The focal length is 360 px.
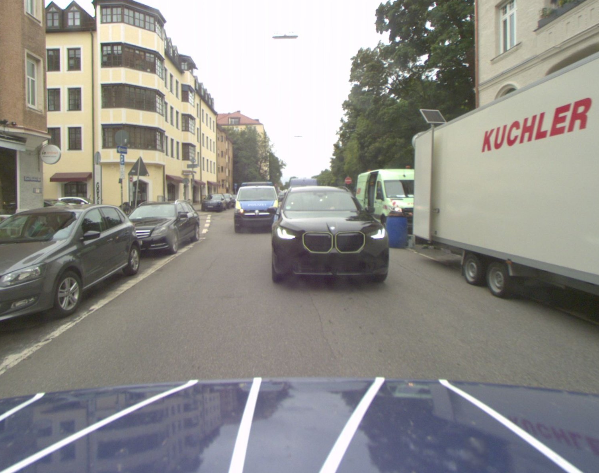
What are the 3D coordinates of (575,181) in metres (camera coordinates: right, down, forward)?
(2.83, -0.60, 4.12)

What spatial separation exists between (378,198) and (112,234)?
10.2m

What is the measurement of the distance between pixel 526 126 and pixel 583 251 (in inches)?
68.4

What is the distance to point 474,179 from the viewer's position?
6.10 m

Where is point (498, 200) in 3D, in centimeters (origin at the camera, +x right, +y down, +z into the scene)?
(276, -54, 549)

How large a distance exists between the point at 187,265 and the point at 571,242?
23.3 ft

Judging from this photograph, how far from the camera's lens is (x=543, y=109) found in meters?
4.50

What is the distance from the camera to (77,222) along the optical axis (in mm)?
5258

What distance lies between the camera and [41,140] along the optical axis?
1244 centimetres

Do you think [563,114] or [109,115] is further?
[109,115]

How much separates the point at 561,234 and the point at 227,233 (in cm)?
1248

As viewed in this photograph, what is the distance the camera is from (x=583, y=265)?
4.09m

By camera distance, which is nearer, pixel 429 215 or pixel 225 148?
pixel 429 215

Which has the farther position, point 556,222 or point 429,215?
point 429,215

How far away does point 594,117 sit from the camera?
12.6 feet

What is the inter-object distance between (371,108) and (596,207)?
90.8ft

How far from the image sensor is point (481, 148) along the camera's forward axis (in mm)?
5884

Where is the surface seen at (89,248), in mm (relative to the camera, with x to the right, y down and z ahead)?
(-3094, 187, 4999)

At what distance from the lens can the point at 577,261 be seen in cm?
415

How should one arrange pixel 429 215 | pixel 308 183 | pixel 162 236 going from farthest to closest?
pixel 308 183 → pixel 162 236 → pixel 429 215

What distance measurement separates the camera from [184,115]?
36907 millimetres

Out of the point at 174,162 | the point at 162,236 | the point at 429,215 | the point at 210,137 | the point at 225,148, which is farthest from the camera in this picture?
the point at 225,148

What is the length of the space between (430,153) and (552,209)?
3.27 m
